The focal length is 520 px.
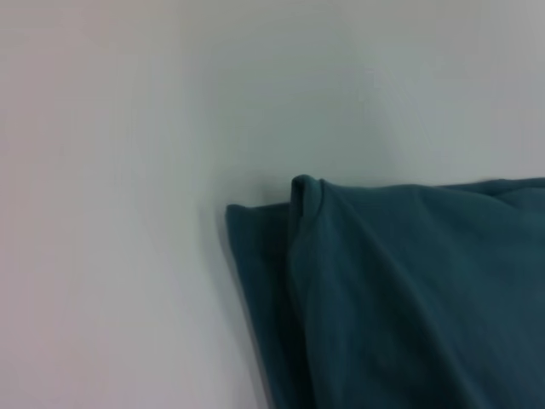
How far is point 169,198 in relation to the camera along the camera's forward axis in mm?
217

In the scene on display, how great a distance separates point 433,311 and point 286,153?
9.8 centimetres

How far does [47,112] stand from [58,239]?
54 mm

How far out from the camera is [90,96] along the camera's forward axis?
22.2 centimetres

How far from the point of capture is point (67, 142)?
0.21m

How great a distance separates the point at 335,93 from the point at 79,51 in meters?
0.13

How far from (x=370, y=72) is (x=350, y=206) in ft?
0.38

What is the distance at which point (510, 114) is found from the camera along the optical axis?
13.49 inches

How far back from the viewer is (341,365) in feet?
0.66

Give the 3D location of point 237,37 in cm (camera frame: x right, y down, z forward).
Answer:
(-1.6, -8.8, 27.1)

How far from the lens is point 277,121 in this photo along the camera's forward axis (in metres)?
0.26

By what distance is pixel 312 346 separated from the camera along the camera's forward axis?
0.20 metres

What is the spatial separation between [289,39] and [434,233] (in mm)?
130

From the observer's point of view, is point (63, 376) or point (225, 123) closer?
point (63, 376)

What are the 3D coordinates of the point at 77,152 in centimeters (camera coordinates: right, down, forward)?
(-7.6, -2.2, 20.9)

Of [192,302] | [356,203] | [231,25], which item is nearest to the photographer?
[192,302]

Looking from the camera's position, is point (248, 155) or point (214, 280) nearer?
point (214, 280)

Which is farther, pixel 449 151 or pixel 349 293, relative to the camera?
pixel 449 151

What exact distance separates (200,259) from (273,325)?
4.0 cm

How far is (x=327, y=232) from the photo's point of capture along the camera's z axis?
211mm

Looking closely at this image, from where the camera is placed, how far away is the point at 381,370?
20.3 centimetres

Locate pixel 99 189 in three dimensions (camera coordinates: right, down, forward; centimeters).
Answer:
(-6.6, -0.7, 20.6)

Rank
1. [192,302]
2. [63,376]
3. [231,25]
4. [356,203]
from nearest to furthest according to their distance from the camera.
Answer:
1. [63,376]
2. [192,302]
3. [356,203]
4. [231,25]
